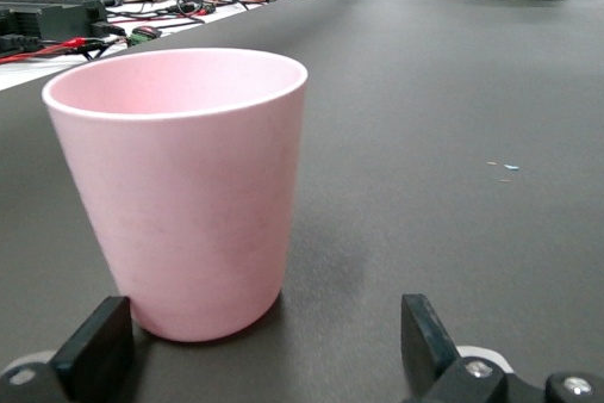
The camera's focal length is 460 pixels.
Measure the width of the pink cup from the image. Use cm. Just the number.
5.9
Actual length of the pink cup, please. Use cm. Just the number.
9.5
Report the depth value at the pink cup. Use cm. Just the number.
10.4
